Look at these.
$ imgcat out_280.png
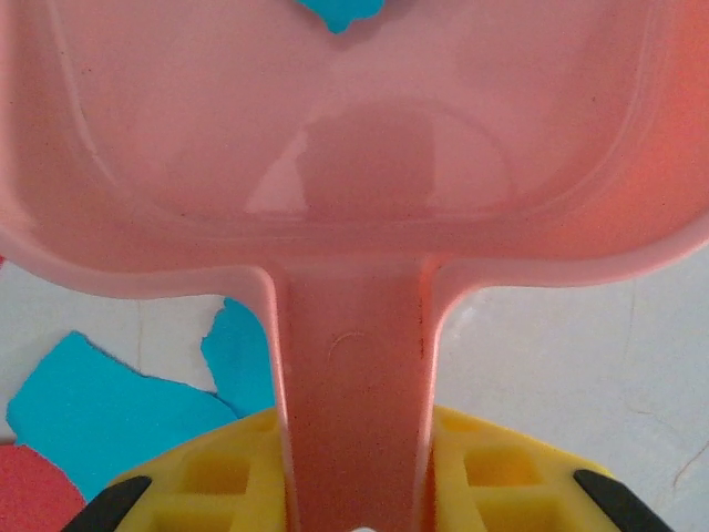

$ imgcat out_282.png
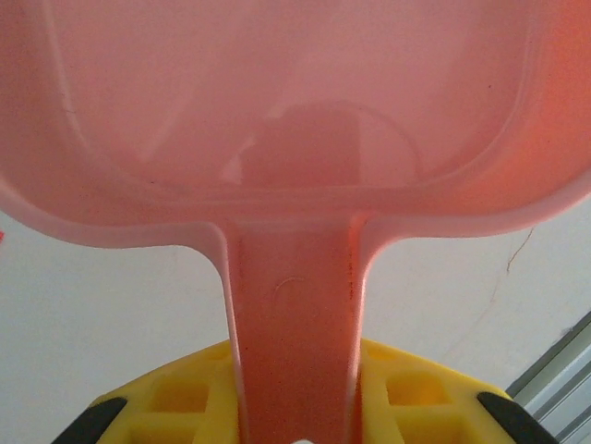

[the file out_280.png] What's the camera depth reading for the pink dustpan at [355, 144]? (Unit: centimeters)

9.7

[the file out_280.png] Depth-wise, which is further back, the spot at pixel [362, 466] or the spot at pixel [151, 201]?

spot at pixel [151, 201]

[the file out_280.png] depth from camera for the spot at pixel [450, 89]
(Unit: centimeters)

9.6

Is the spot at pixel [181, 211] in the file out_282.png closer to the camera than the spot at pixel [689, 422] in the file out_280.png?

Yes.

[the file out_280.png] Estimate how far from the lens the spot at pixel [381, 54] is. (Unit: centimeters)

9.5

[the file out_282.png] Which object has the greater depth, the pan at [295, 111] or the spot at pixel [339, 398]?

pan at [295, 111]

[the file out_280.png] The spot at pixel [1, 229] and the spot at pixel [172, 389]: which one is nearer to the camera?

spot at pixel [1, 229]

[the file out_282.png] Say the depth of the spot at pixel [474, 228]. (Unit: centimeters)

6.1

